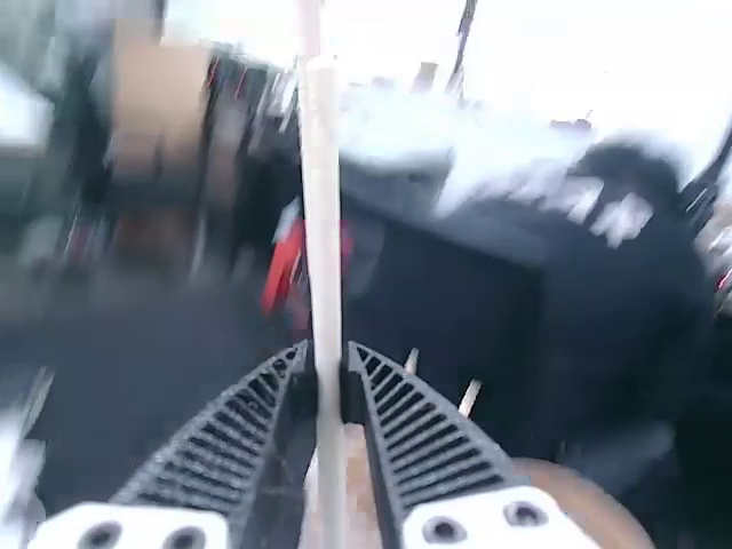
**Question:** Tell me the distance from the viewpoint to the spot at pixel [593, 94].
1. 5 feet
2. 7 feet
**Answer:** 2

